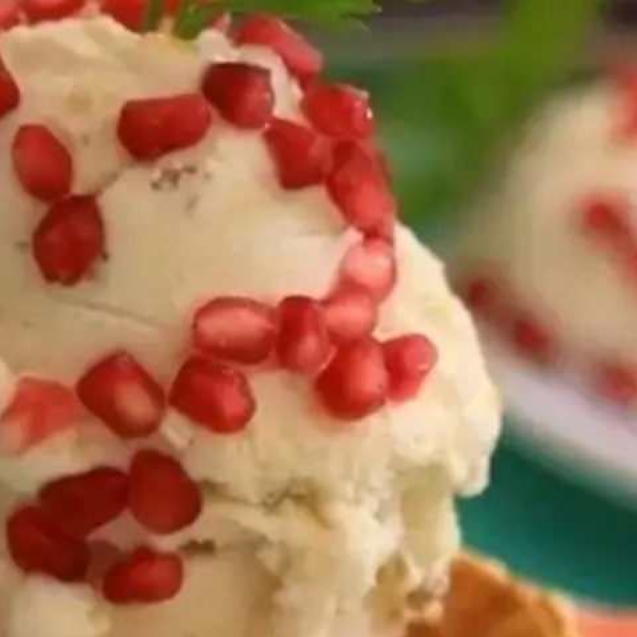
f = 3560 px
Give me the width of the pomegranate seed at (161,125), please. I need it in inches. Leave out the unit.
0.2
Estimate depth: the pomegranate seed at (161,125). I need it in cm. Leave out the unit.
37.1
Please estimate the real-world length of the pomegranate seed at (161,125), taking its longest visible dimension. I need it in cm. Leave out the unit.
1.0
